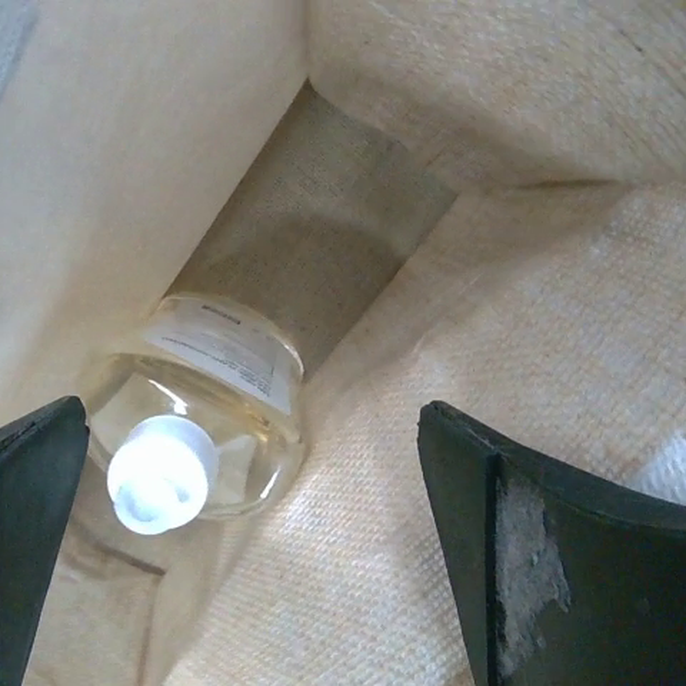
**Question:** is it lined up with the bottle seen at (213,415) within 2.3 cm or not
**Answer:** no

**Question:** Along the tool's pointing axis, how far past the tip is the bottle seen at (213,415) (cm)? Digits only.
**Answer:** 1.8

